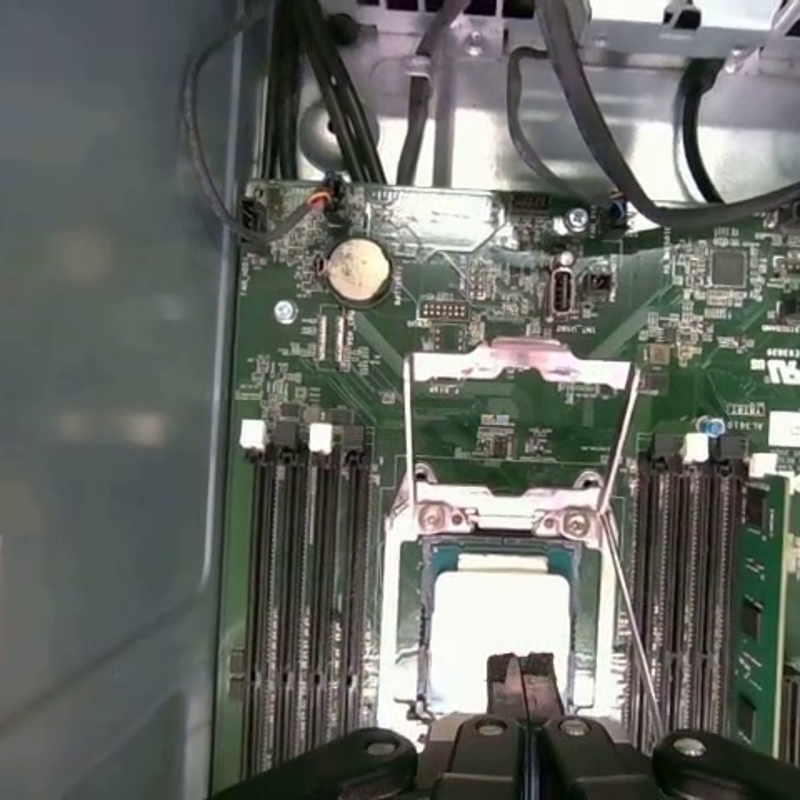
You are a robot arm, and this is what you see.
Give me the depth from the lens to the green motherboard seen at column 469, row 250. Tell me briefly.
I'd say 0.218 m.
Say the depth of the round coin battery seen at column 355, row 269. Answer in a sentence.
The round coin battery seen at column 355, row 269 sits about 0.211 m away.
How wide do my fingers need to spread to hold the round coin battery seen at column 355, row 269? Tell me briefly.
roughly 0.021 m
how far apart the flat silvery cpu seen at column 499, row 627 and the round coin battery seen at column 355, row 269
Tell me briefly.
Around 0.122 m, point to point.
